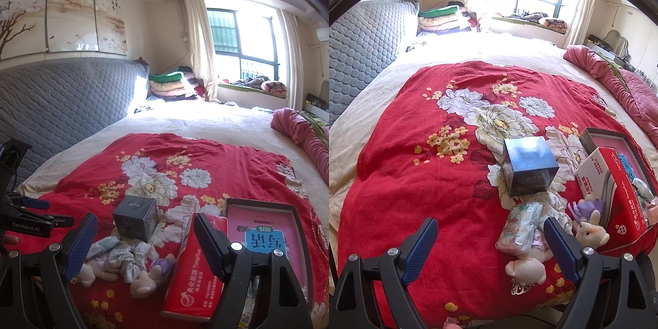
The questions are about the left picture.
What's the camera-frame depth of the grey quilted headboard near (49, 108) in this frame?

~62.6 cm

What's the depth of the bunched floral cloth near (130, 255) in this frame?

~24.1 cm

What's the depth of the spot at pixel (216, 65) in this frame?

~221.8 cm

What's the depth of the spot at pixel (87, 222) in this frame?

~9.3 cm

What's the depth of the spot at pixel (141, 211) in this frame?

~30.7 cm

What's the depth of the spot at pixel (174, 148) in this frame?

~65.6 cm

